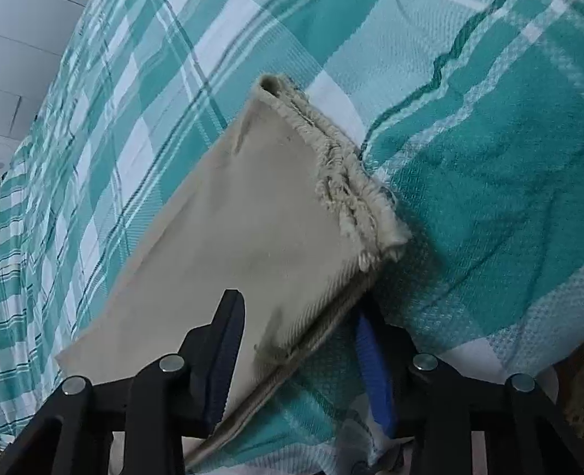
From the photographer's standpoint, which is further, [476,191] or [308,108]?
[308,108]

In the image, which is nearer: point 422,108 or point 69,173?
point 422,108

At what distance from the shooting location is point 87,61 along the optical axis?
615 millimetres

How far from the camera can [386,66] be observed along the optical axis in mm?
132

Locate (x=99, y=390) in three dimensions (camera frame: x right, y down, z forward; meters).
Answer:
(-0.052, 0.042, 0.073)

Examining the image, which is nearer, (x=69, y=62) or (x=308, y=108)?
(x=308, y=108)

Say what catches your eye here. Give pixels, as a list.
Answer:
- pants [245,231]
- frayed hem [344,176]

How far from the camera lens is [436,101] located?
115mm

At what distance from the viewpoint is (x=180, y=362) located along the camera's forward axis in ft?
0.270

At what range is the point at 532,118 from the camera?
8.8 centimetres

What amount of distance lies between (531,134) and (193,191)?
7.49 inches

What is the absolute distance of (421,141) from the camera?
119 millimetres

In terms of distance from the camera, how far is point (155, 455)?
5.4 centimetres

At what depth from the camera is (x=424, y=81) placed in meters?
0.119

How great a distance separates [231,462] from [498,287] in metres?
0.188

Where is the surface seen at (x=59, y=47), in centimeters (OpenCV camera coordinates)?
(-161.2, -126.0, 161.6)

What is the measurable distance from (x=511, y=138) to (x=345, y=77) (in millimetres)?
87

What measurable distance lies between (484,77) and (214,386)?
0.135m
